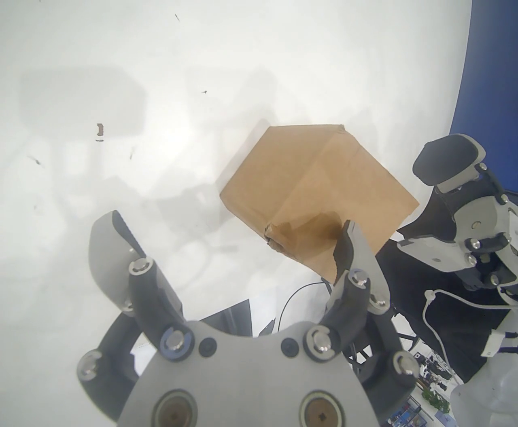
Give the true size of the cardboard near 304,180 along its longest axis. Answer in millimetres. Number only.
125
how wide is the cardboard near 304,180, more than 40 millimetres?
Yes
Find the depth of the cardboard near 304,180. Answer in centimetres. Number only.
10.9
